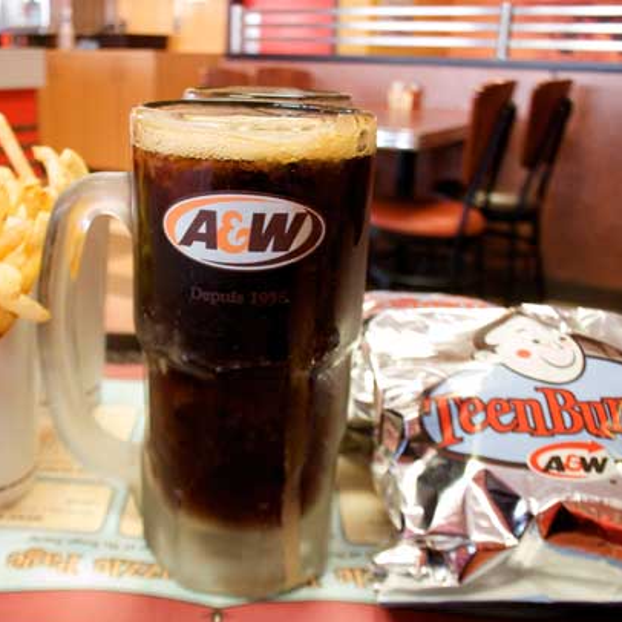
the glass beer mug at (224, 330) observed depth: 313 millimeters
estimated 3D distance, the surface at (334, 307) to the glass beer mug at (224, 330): 38 millimeters
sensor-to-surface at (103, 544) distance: 359 millimeters
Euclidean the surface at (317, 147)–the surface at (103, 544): 160 millimeters
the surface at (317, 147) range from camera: 298 millimeters
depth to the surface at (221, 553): 341 millimeters
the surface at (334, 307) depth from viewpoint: 326 millimeters
